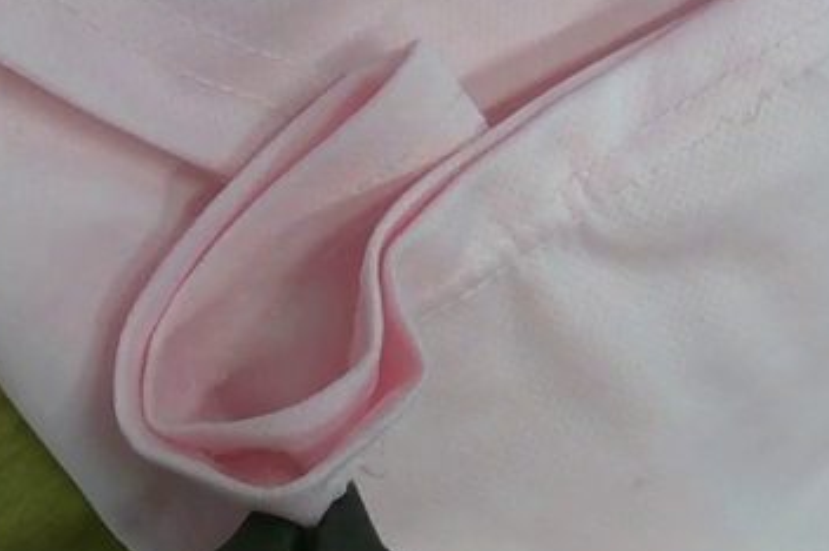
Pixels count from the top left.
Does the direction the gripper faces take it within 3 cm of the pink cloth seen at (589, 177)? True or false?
False

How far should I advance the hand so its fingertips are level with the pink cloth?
Roughly 3.3 cm

